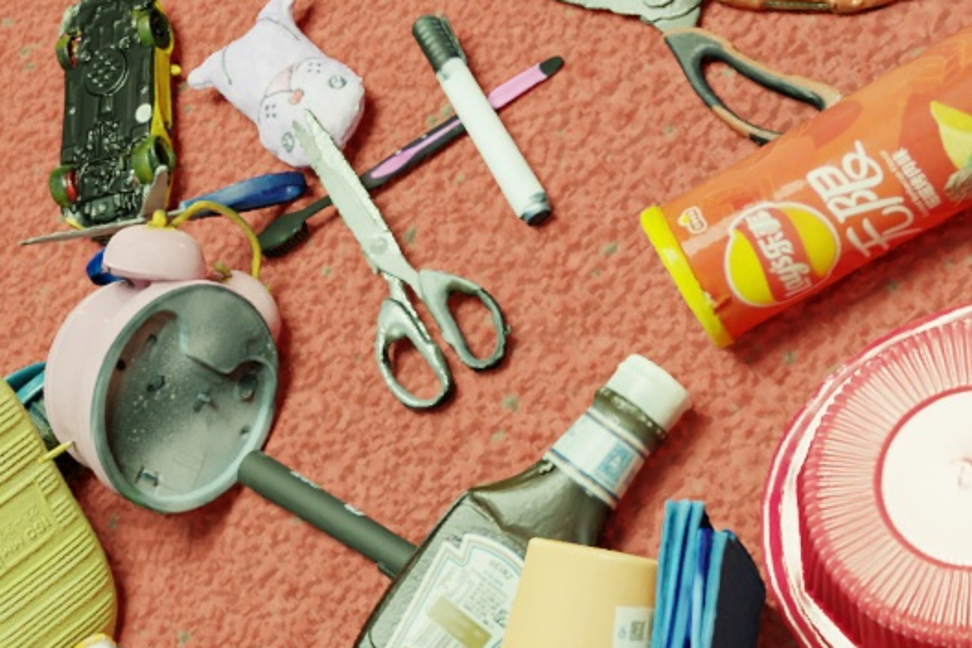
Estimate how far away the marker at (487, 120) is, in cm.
85.3
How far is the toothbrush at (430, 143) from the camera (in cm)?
88.2
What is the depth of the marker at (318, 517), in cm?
83.6
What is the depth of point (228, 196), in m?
0.867
